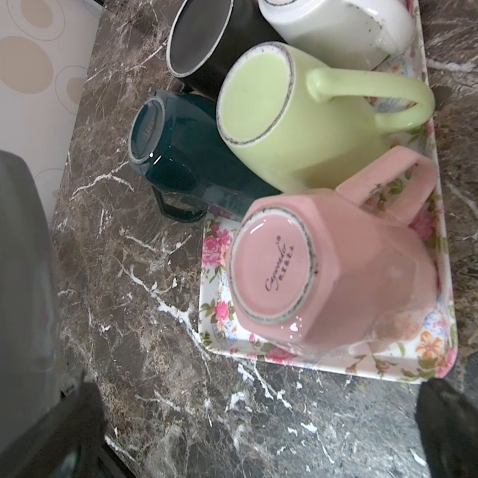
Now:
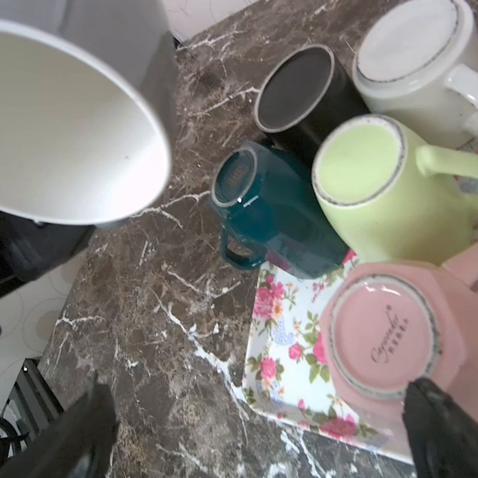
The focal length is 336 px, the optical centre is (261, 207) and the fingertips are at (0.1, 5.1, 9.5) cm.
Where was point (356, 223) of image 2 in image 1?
[261, 159]
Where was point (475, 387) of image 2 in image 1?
[355, 298]
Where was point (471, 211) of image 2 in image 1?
[382, 131]
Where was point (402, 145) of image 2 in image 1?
[291, 72]
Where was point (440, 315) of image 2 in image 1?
[316, 238]
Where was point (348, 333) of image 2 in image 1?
[245, 268]
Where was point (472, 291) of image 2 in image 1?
[362, 209]
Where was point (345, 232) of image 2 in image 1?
[259, 170]
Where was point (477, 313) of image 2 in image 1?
[360, 230]
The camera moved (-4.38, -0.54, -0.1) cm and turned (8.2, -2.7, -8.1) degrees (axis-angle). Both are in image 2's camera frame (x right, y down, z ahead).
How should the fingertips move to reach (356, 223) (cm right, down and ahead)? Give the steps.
Match in image 1: (261, 159)
Lens distortion: small
Corrected for the turn = (261, 159) rotated by (-8.2, 2.7, 8.1) degrees = (280, 209)
Shift in x = 280 − 356 = -76 px
Pixels from centre = 280 − 261 = 19 px
Depth = (focal length × move right − pixels from centre × move ahead) / shift = (336 × (-4.38) − 19 × (-0.1)) / (-76) = (-1471.68 − (-1.9)) / (-76) = -1469.78 / (-76) = 19.3 cm
Right of the camera = (x − centre x) × depth / focal length = (356 − 261) × 19.3 / 336 = 5.5 cm
Down from the camera = (y − centre y) × depth / focal length = (223 − 207) × 19.3 / 336 = 0.9 cm
Offset = (right, down, depth) − fingertips = (5.5, 0.9, 19.3) − (0.1, 5.1, 9.5) = (5.4, -4.2, 9.8) cm
Between the fingers? no
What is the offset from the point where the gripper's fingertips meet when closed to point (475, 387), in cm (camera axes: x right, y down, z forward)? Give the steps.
Match in image 1: (355, 298)
Lens distortion: small
Corrected for the turn = (355, 298) rotated by (-8.2, 2.7, 8.1) degrees = (360, 368)
Shift in x = 360 − 475 = -115 px
Pixels from centre = 360 − 261 = 99 px
Depth = (focal length × move right − pixels from centre × move ahead) / shift = (336 × (-4.38) − 99 × (-0.1)) / (-115) = (-1471.68 − (-9.9)) / (-115) = -1461.78 / (-115) = 12.7 cm
Right of the camera ≈ 8.1 cm
Down from the camera ≈ 6.4 cm
Offset = (right, down, depth) − fingertips = (8.1, 6.4, 12.7) − (0.1, 5.1, 9.5) = (8.0, 1.3, 3.2) cm
Between the fingers? no
